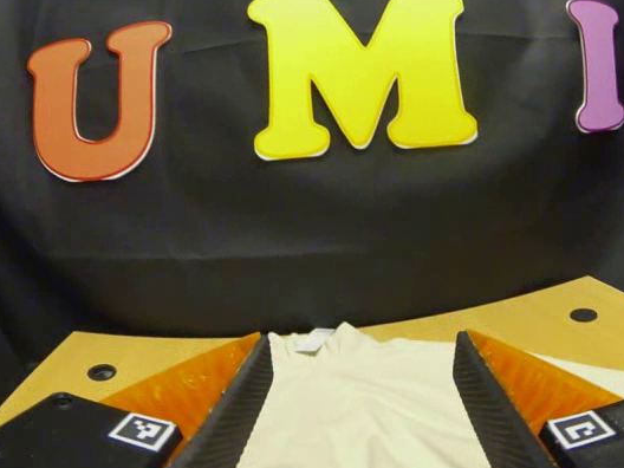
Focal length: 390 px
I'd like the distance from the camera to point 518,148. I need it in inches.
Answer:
20.3
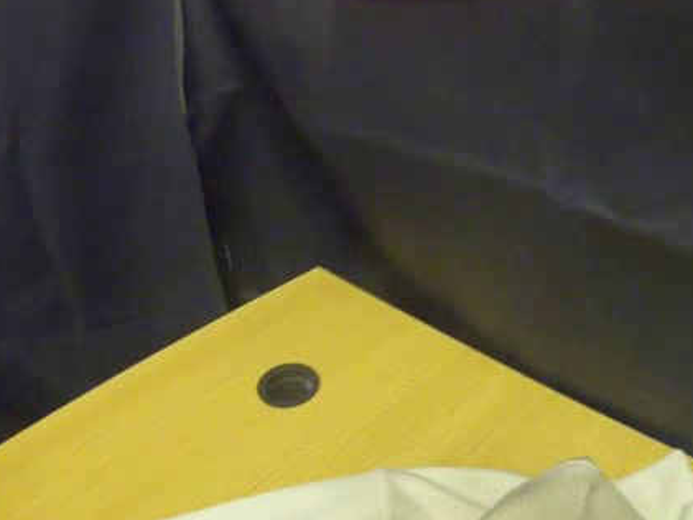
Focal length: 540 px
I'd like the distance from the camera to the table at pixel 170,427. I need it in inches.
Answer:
16.5
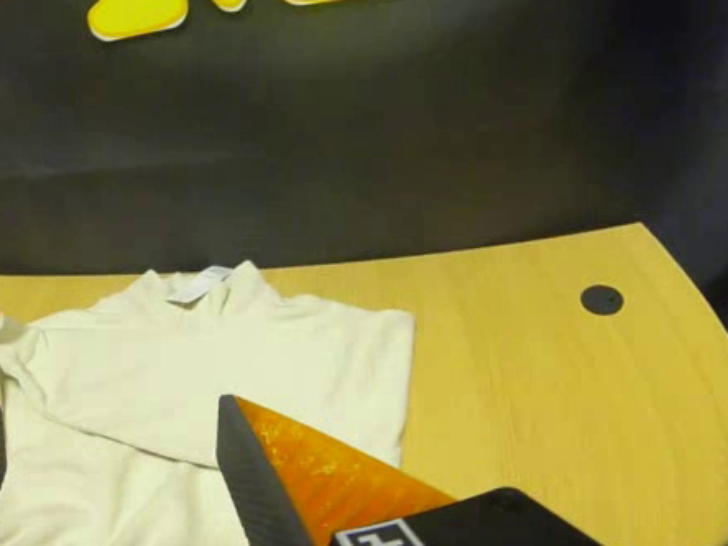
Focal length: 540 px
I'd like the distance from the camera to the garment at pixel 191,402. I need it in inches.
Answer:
18.6
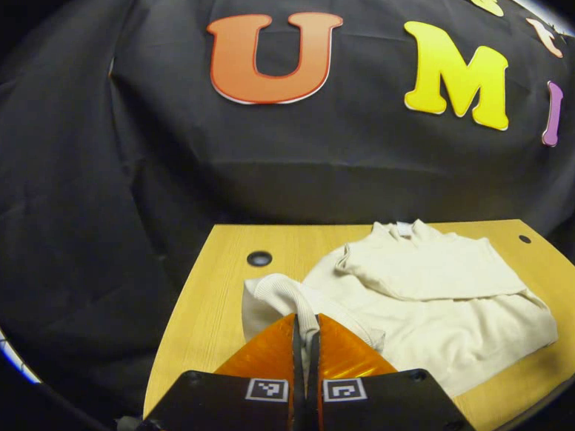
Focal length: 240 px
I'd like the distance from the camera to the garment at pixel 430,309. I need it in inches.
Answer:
11.4
